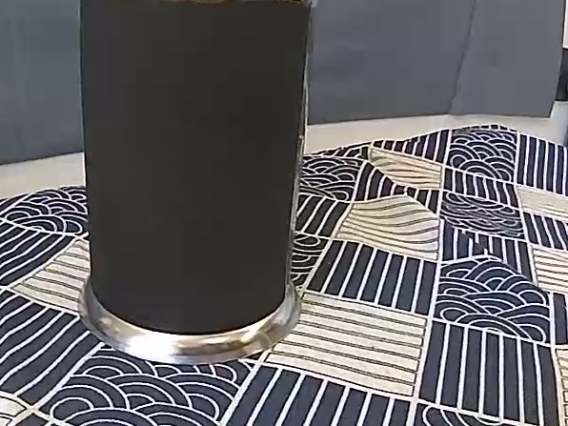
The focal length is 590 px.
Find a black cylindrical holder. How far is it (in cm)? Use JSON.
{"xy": [193, 103], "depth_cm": 22.0}
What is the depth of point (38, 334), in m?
0.286
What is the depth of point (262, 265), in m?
0.269
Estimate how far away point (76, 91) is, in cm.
48.6
